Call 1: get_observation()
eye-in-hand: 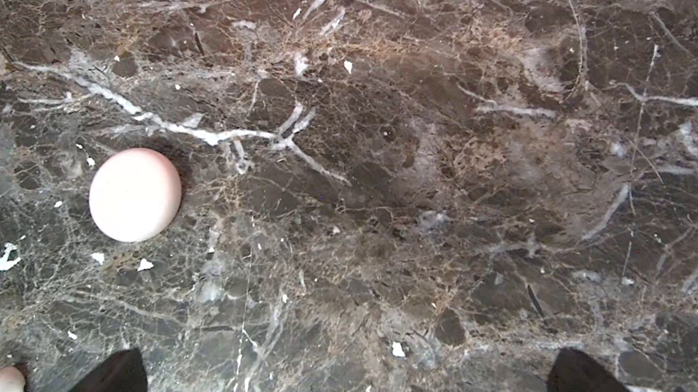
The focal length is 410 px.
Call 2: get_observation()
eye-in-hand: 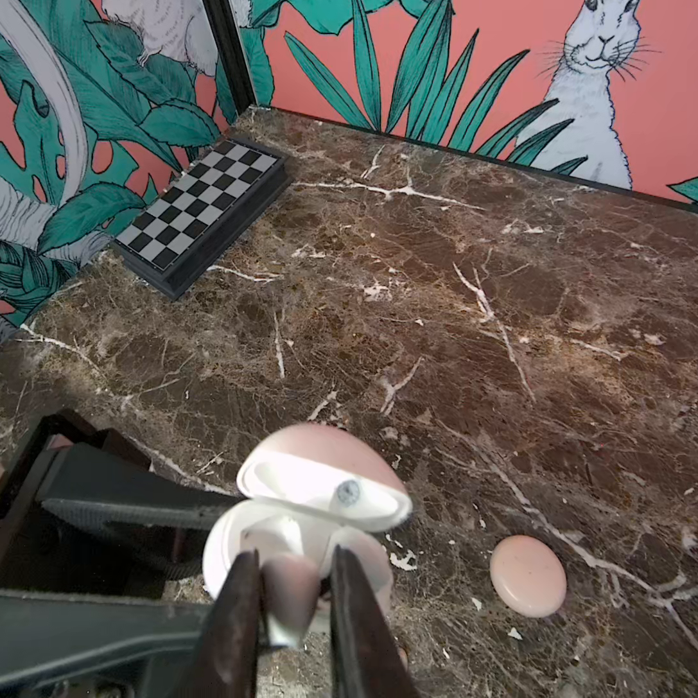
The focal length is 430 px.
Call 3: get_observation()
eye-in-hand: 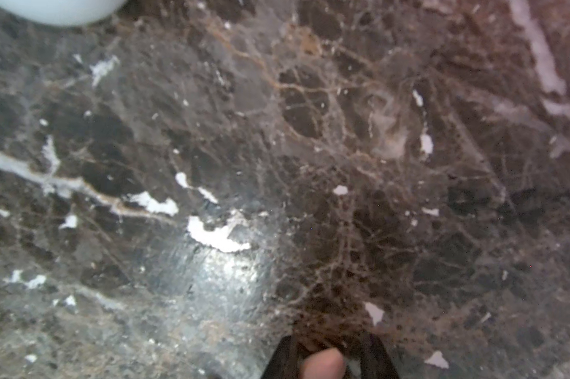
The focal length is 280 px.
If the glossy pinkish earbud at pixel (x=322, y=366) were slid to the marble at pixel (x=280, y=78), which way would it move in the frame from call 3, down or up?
up

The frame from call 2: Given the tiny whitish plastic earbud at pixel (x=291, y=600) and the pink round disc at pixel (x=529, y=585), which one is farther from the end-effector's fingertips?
pink round disc

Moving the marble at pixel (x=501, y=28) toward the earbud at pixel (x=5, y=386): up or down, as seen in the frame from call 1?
down

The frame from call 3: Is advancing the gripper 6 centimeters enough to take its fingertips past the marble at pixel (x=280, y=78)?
Yes

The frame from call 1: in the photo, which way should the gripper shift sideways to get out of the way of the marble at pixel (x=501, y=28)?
left

